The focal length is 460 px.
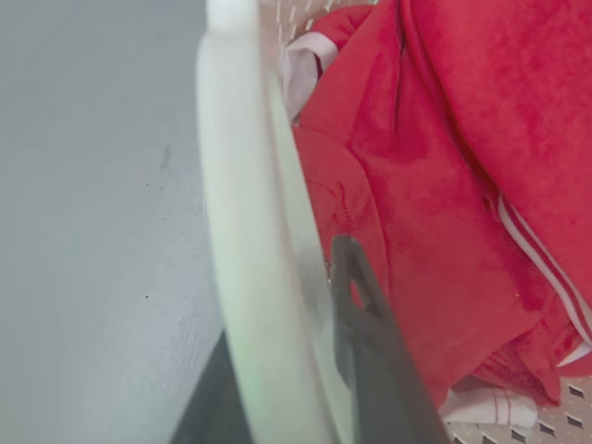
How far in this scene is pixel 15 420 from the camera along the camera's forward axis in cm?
35.7

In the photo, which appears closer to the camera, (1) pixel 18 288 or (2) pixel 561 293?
(2) pixel 561 293

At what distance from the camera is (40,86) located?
0.42 metres

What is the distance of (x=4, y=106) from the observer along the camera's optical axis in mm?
423

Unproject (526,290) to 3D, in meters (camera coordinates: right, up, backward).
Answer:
(0.105, -0.031, -0.207)

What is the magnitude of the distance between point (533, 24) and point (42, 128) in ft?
1.31

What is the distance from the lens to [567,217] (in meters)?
0.19

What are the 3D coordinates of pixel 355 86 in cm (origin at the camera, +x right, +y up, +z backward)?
(2.6, 6.0, -20.5)

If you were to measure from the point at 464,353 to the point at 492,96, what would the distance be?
0.12 m

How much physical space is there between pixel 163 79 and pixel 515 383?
1.192 ft

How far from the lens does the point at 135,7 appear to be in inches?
16.44

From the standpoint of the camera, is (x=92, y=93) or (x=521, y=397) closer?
(x=521, y=397)

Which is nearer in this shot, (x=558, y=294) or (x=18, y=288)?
(x=558, y=294)

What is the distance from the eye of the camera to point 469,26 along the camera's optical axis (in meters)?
0.20

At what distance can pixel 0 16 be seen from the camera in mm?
422

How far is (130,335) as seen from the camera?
1.096 ft

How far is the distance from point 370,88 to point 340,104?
0.02m

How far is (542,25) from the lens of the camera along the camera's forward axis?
192 millimetres

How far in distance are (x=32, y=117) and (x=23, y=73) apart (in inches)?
1.63

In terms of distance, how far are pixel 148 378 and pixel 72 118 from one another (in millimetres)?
240

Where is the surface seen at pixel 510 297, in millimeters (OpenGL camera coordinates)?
(98, -34, -206)
